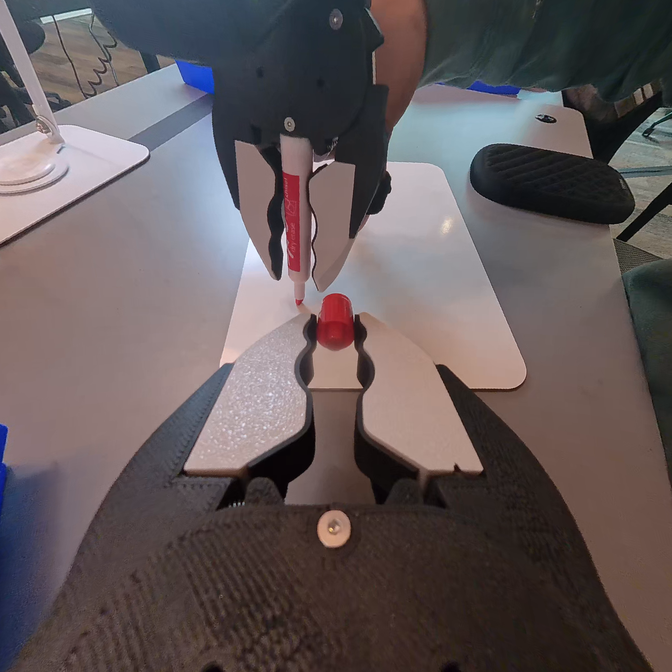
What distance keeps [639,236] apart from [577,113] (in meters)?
1.562

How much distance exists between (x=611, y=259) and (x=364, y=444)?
371 millimetres

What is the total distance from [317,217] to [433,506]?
0.521 feet

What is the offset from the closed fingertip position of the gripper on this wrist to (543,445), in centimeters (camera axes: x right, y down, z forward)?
(13.7, 8.1, 4.2)

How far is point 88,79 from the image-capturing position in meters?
2.324

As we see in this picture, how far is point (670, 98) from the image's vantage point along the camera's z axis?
203mm

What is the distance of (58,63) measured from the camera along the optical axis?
2477 millimetres

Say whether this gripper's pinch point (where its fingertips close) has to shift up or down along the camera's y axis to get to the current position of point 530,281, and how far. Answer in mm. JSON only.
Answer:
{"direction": "up", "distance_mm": 44}

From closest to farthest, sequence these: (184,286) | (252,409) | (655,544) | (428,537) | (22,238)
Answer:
(428,537) < (252,409) < (655,544) < (184,286) < (22,238)

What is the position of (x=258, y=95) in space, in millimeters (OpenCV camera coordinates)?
(-38, -118, 138)

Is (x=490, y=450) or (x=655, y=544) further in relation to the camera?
(x=655, y=544)

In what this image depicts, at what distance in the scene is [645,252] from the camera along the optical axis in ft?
1.324

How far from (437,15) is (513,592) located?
23.0cm

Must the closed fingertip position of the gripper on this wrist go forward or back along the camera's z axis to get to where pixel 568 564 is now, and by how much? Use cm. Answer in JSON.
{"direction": "back", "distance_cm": 9.5}

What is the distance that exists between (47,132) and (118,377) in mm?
371

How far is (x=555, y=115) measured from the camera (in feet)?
1.633

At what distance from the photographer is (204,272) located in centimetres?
25.6

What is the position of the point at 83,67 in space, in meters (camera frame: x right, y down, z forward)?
(-2.190, -2.326, 2.445)

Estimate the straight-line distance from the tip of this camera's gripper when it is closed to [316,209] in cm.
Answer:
7.2

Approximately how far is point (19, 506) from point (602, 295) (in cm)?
45.6

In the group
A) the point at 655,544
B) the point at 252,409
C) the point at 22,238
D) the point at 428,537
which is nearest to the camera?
the point at 428,537

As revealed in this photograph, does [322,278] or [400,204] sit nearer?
[322,278]

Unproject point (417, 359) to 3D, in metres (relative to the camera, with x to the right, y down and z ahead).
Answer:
(0.028, 0.008, 0.098)

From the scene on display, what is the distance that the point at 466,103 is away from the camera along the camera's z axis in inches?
20.01

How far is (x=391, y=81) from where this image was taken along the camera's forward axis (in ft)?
0.505

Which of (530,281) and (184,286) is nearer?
(184,286)

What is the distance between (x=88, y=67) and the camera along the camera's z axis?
2.450 meters
